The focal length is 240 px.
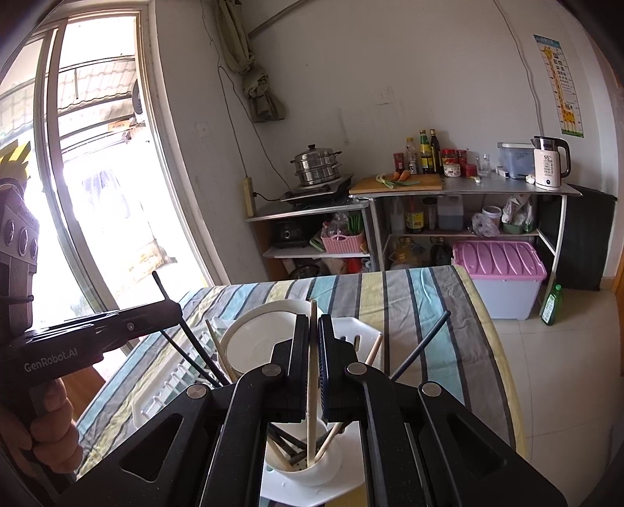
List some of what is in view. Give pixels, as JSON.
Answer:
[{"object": "wooden chopstick", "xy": [312, 371]}]

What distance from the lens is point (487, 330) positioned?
27.8 centimetres

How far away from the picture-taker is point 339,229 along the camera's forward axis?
121.6cm

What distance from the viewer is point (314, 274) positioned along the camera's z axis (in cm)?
152.1

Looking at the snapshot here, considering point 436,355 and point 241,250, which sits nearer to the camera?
point 436,355

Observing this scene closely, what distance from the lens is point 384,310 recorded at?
39.4 centimetres

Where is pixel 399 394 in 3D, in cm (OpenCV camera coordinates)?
(3.0, 4.4, 6.7)

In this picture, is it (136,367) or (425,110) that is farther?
(425,110)

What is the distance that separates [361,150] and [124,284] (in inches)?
136.77

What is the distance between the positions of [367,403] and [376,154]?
4.899ft

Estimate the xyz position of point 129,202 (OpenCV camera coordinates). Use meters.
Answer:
(-2.037, -0.666, 2.077)

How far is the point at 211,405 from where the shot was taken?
2.45 inches

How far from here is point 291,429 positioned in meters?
0.191

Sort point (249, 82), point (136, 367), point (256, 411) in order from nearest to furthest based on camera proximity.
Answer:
point (256, 411) < point (136, 367) < point (249, 82)

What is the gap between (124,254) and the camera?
8.705 feet

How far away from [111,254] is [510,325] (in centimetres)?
375.5

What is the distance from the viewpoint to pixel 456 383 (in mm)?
232

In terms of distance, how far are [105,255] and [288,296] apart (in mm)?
2782
